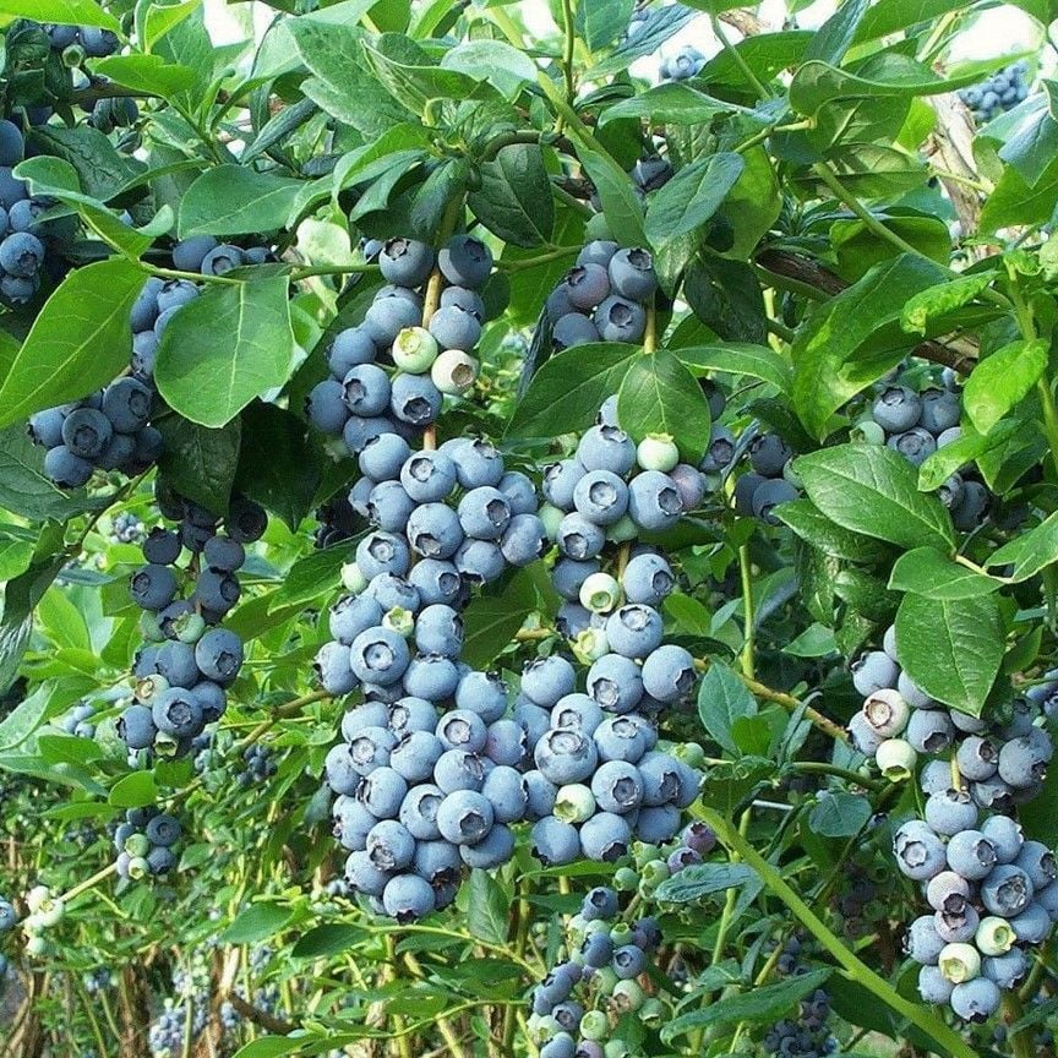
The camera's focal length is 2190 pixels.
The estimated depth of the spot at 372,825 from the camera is 56.0 centimeters.
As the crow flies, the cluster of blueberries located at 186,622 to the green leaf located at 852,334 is 21.3 centimeters.
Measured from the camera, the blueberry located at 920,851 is 64.1 centimeters away.
